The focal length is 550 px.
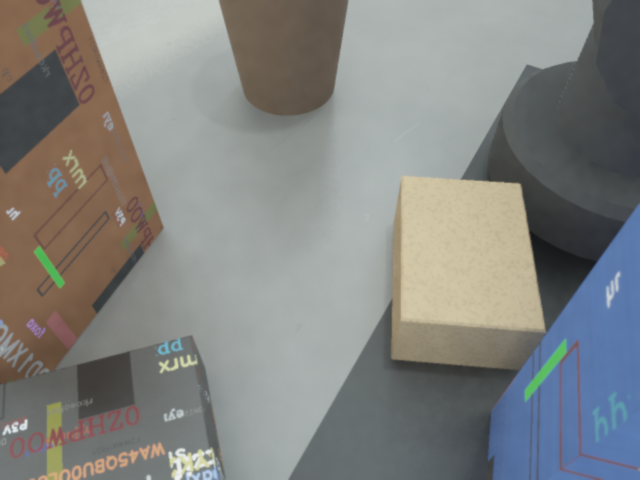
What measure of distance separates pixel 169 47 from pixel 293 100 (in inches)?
3.92

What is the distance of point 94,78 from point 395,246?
0.424ft

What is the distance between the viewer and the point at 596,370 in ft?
0.368

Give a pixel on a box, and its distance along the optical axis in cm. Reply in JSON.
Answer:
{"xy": [463, 275], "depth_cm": 19.8}

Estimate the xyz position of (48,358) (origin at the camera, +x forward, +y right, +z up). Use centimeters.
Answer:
(20.4, -10.0, -4.4)

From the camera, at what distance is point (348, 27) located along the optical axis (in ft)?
1.136

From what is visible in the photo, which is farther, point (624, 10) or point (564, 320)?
point (624, 10)

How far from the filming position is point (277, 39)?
254mm

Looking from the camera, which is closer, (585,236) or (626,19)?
(626,19)

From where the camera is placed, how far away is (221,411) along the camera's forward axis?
0.659 feet

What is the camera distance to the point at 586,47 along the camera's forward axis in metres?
0.215

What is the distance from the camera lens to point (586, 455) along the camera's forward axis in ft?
0.364

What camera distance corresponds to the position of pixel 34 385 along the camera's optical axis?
0.177m

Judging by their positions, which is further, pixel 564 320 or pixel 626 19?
pixel 626 19

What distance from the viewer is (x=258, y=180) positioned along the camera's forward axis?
0.882 ft

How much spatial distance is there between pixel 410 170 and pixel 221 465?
0.528ft

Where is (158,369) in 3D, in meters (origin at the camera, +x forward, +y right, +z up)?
(0.180, -0.052, -0.042)

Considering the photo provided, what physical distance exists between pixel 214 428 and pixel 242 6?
17.6 cm
